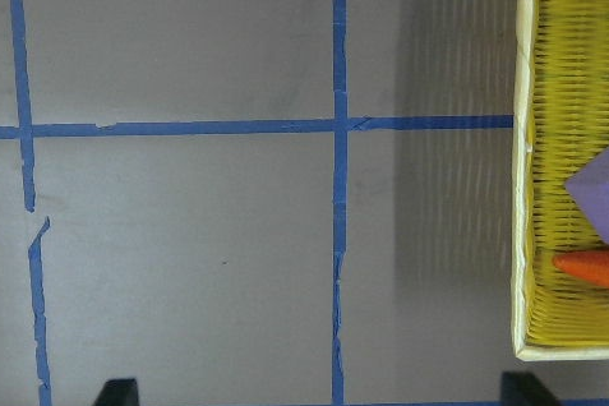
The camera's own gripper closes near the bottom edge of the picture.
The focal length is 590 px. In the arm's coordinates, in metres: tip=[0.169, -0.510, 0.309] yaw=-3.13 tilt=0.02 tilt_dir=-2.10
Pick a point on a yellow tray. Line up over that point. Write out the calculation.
Yellow tray: pixel (596, 58)
Spot straight below the gripper: (286, 215)
Gap right in the picture ≈ 0.236 m
Gap up in the picture ≈ 0.115 m
Picture right, in the arm's axes = (cos(yaw), sin(yaw)) = (cos(-3.13), sin(-3.13)) = (-1.000, -0.012)
Picture up, in the arm's axes = (-sin(yaw), cos(yaw)) = (0.012, -1.000)
Move = gap right × picture right + gap up × picture up = 0.236 × (-1.000, -0.012) + 0.115 × (0.012, -1.000) = (-0.235, -0.118) m
New position = tip + move = (0.169, -0.510) + (-0.235, -0.118) = (-0.066, -0.628) m
Length of the move = √((-0.235)² + (-0.118)²) = 0.263 m
Lined up already (within 0.02 m)? 0.263 ≥ 0.02, so no
